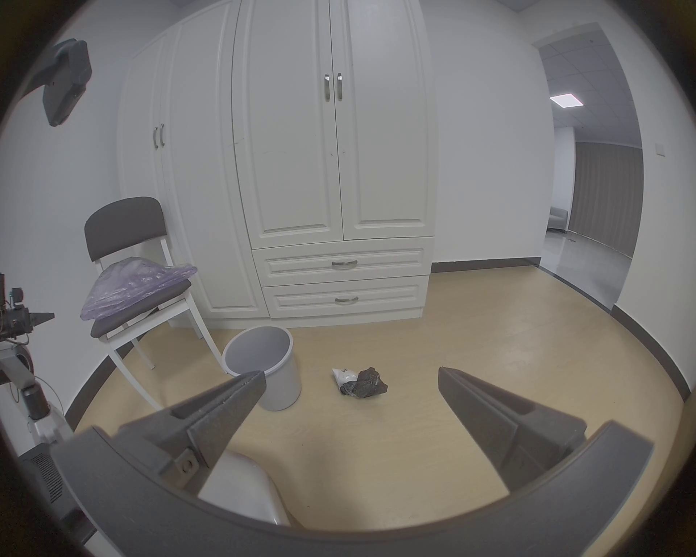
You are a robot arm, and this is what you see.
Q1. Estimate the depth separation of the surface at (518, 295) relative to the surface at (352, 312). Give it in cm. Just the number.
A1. 14.4

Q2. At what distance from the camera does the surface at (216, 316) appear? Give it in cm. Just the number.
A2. 90.6

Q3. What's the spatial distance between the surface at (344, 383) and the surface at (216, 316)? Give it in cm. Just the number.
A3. 79.9

